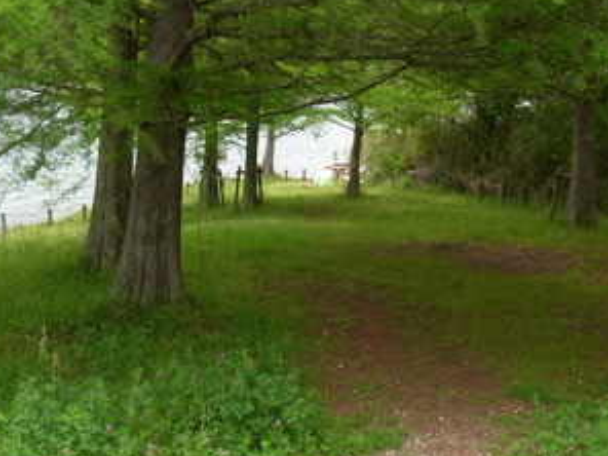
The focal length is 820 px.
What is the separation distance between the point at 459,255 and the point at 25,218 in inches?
404

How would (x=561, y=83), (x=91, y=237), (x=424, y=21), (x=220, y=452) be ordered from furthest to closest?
(x=91, y=237) → (x=561, y=83) → (x=424, y=21) → (x=220, y=452)

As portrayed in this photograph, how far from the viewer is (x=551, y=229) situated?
49.7 ft

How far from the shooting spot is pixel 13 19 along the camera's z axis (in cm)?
421

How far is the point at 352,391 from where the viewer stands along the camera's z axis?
21.7 ft

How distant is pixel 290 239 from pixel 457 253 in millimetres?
2703

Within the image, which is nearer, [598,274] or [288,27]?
[288,27]

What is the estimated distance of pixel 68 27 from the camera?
475cm

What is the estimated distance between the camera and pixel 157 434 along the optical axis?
17.3 feet

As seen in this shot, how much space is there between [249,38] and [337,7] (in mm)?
904

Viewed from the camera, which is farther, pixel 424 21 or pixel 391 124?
pixel 391 124

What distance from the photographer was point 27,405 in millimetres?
5306

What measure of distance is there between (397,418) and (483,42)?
2800mm

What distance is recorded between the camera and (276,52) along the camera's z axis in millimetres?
6593

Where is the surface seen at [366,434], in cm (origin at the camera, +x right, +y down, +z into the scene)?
(42, 140, 571)

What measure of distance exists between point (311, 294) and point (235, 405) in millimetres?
4305

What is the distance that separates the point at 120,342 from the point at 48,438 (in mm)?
2395

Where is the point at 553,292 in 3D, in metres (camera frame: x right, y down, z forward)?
(3.03, 0.78, 10.25)

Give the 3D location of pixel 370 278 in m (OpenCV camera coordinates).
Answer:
(0.86, 0.65, 10.86)

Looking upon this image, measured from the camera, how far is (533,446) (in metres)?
5.51

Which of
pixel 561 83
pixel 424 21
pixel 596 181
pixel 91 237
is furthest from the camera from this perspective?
pixel 596 181

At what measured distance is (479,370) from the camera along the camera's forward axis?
725cm

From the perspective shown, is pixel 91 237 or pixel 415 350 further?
pixel 91 237
